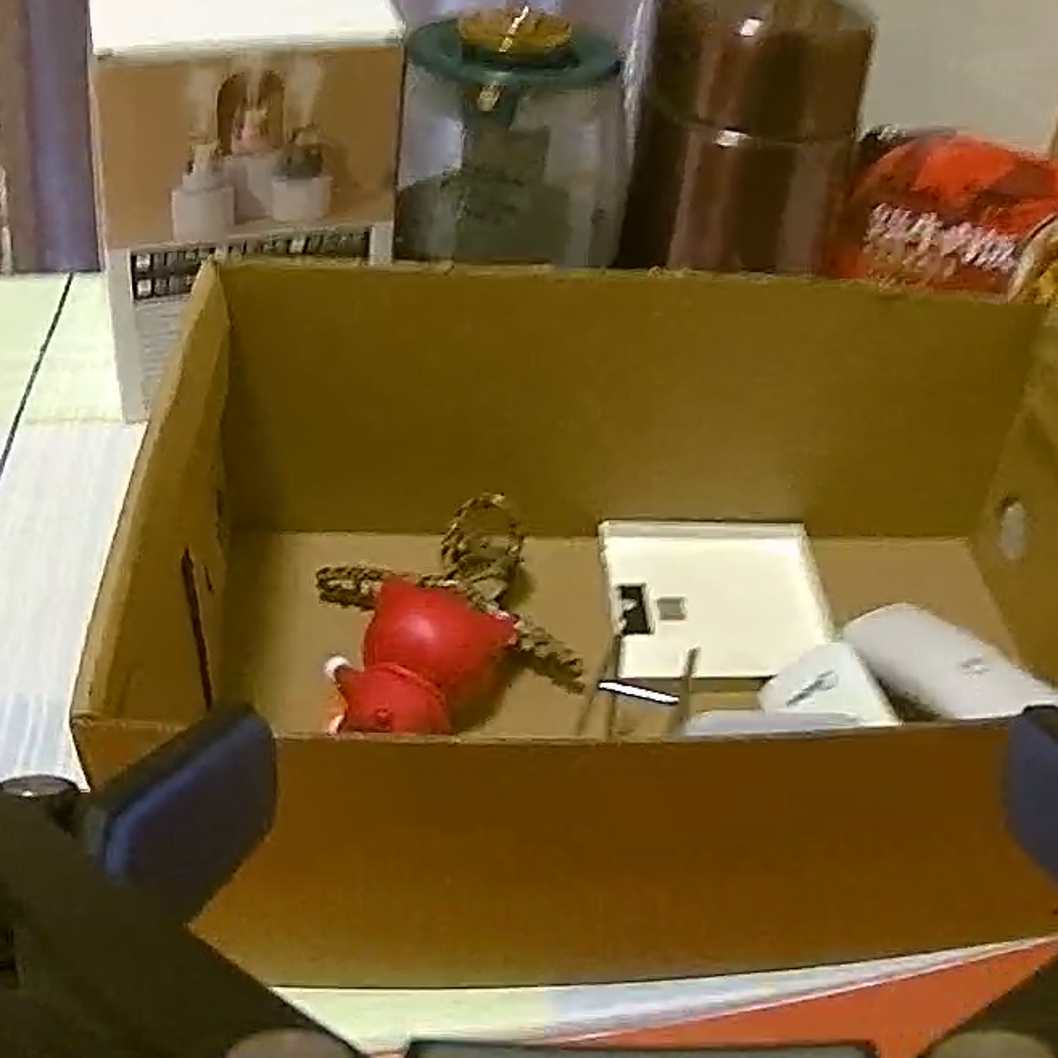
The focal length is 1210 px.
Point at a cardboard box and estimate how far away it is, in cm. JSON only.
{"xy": [963, 467], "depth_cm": 51.4}
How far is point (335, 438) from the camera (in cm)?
45.9
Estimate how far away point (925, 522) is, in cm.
53.0
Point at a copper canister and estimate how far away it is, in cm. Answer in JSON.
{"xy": [749, 118], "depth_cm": 55.0}
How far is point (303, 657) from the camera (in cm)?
43.4
